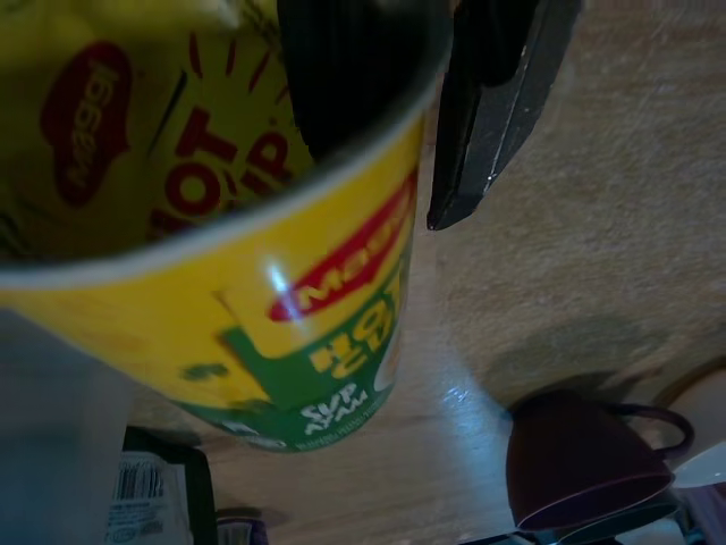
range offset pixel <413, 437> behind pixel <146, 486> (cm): 9.3
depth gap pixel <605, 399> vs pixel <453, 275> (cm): 13.8
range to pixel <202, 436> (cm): 25.6
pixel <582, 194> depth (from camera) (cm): 18.2
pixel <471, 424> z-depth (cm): 31.9
